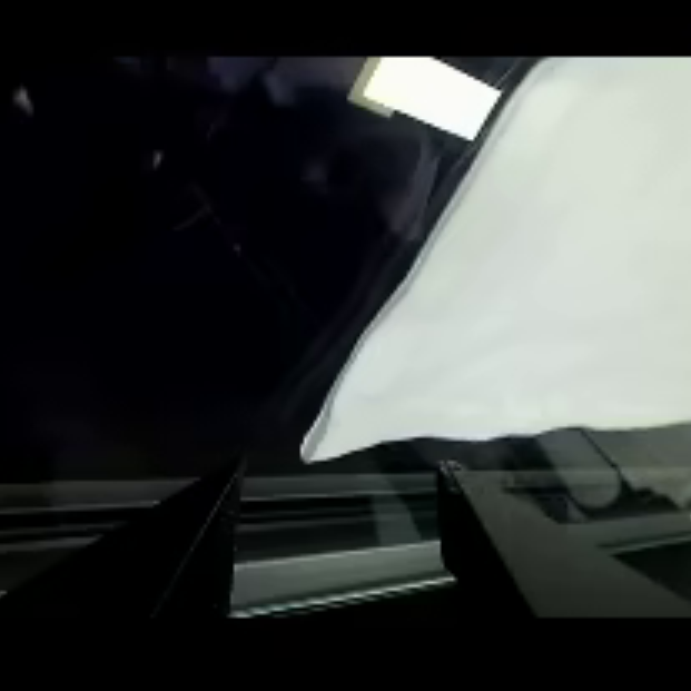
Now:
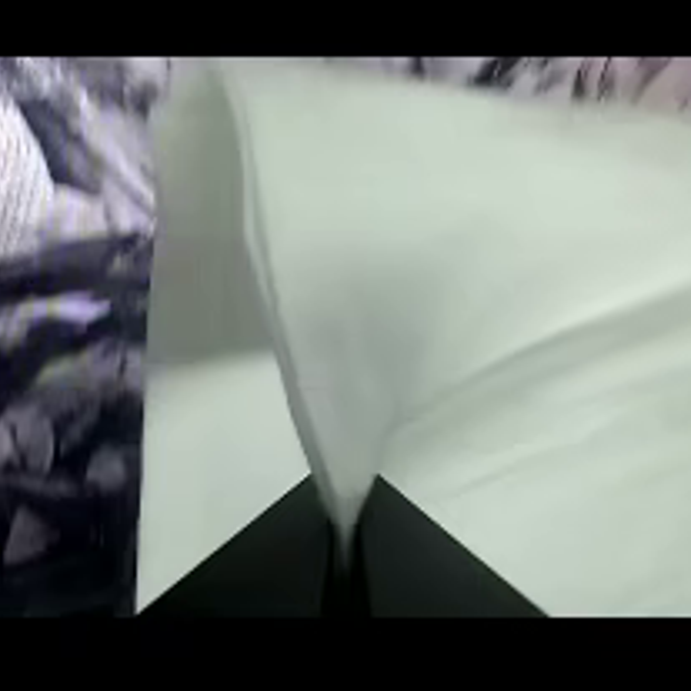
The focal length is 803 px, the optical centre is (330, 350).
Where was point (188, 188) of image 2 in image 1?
out of view
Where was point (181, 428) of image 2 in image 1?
out of view
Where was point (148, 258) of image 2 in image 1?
out of view
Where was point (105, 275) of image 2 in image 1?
out of view
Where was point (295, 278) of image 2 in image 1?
out of view
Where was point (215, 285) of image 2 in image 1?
out of view
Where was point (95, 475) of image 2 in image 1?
out of view
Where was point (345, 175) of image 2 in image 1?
out of view
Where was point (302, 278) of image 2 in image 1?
out of view
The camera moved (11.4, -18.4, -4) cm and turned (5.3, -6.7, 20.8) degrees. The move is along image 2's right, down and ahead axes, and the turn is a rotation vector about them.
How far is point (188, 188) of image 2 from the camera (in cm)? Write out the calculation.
Match in image 1: out of view, so can't triangulate
Depth by eye: about 22.2 cm
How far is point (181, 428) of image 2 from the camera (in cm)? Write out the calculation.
Match in image 1: out of view, so can't triangulate
Depth by eye: about 24.8 cm
